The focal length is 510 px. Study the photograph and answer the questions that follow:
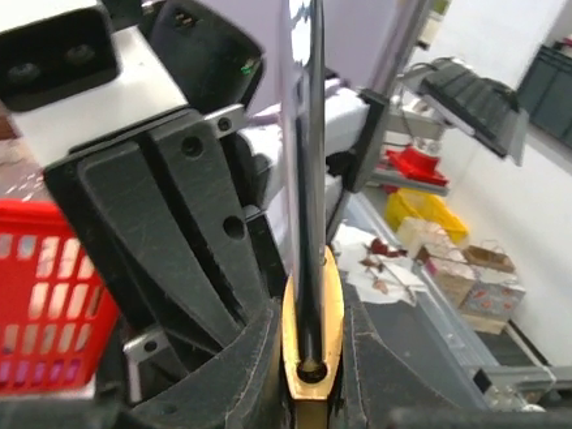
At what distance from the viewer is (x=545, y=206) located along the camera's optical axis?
8.137 ft

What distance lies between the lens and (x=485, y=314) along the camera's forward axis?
244.0cm

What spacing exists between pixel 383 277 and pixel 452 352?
187 mm

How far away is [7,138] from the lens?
0.549m

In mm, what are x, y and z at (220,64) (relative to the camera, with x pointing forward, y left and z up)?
(271, 32, 76)

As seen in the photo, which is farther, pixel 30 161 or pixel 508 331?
pixel 508 331

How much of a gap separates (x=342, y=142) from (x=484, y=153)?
2676 millimetres

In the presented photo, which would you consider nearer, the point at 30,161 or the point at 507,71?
the point at 30,161

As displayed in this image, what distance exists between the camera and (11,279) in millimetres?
422

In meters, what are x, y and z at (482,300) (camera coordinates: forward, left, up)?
(2.395, -0.964, -0.419)

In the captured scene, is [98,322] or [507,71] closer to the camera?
[98,322]

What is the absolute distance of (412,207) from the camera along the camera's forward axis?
2950mm

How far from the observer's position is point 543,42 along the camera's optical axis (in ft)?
8.340

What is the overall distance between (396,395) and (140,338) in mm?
165

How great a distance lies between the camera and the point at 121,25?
19.6cm

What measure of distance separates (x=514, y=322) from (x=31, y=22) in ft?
9.153

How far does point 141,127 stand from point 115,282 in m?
0.061

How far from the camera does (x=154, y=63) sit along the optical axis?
209 millimetres

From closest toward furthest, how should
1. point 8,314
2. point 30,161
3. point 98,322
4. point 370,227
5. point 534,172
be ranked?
point 8,314 → point 98,322 → point 30,161 → point 370,227 → point 534,172

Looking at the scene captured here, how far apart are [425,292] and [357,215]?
27.5 centimetres

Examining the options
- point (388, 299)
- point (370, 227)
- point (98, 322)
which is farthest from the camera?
point (370, 227)

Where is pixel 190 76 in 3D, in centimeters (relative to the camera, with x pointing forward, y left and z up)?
(26.7, 4.7, 6.9)

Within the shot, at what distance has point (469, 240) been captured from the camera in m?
2.928
